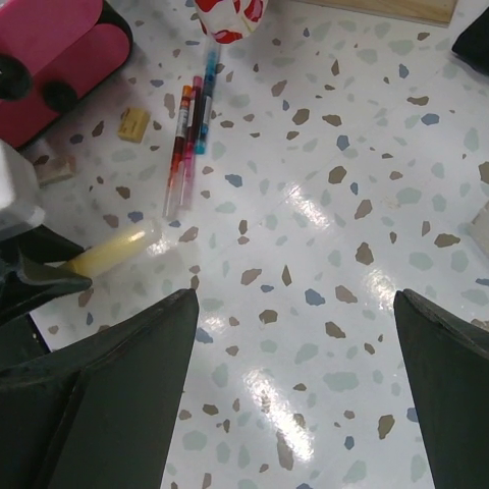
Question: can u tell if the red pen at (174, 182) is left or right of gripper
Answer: Left

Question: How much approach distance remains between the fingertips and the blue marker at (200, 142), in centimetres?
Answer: About 25 cm

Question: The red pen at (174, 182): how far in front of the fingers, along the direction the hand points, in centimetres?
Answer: About 22 cm

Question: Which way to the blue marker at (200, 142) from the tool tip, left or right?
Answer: Left

